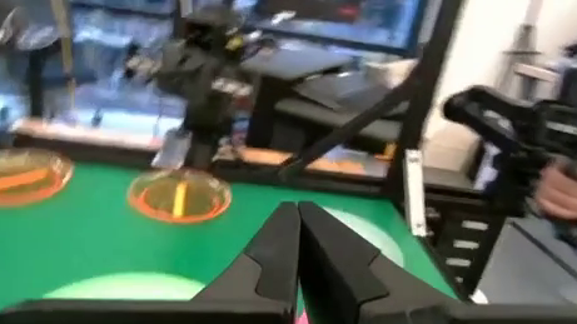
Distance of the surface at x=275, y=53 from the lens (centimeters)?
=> 128.2 centimeters
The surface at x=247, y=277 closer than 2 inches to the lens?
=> no
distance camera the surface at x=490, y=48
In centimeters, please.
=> 324.1 centimeters
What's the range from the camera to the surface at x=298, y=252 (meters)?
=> 0.077 meters
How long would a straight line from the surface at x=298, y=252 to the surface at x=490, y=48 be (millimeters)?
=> 3644 millimeters
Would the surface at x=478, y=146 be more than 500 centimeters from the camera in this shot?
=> no
